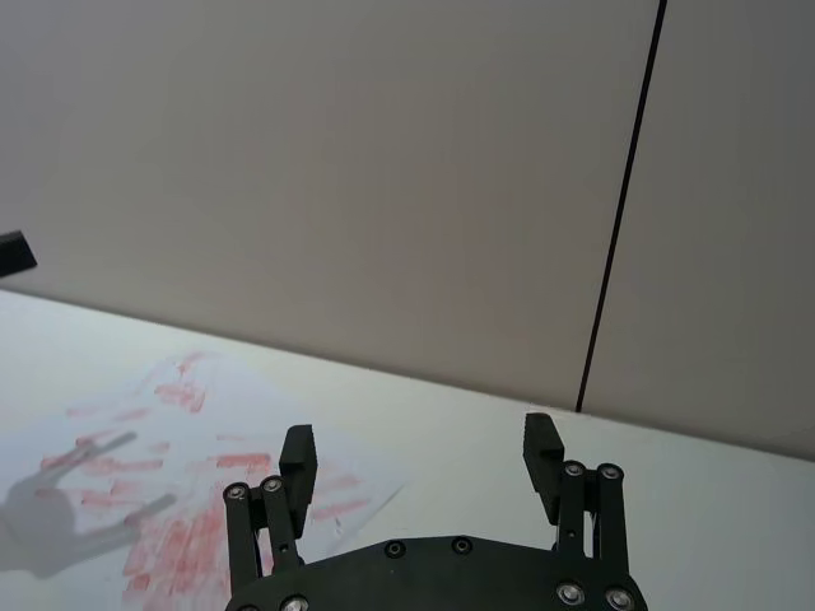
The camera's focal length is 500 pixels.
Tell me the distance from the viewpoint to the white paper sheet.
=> 36.5 cm
